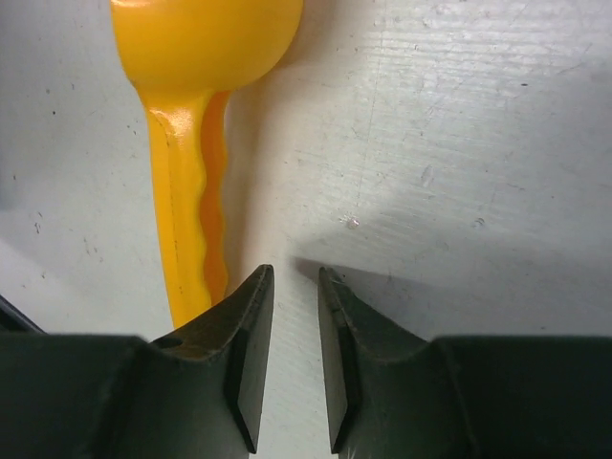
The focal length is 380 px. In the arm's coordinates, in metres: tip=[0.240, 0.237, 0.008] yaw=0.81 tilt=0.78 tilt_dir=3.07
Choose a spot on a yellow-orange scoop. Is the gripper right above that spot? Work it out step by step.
Yellow-orange scoop: pixel (187, 52)
Spot straight below the gripper: (305, 270)
Gap right in the image ≈ -0.008 m
Gap up in the image ≈ 0.077 m
Image right, in the arm's axes = (cos(yaw), sin(yaw)) = (cos(0.81), sin(0.81)) = (0.689, 0.724)
Image up, in the arm's axes = (-sin(yaw), cos(yaw)) = (-0.724, 0.689)
Move = gap right × image right + gap up × image up = -0.008 × (0.689, 0.724) + 0.077 × (-0.724, 0.689) = (-0.061, 0.047) m
Target = tip + move = (0.240, 0.237) + (-0.061, 0.047) = (0.179, 0.284) m
Length of the move = √((-0.061)² + 0.047²) = 0.077 m
Lined up (within 0.02 m)? 0.077 ≥ 0.02, so no
